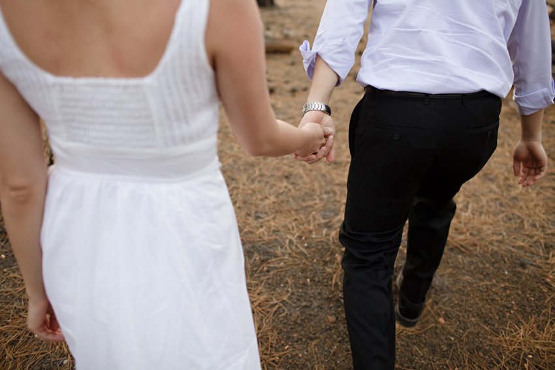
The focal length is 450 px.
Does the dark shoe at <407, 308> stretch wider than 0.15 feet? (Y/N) Y
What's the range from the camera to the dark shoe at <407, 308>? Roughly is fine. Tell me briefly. Maybe 5 feet.
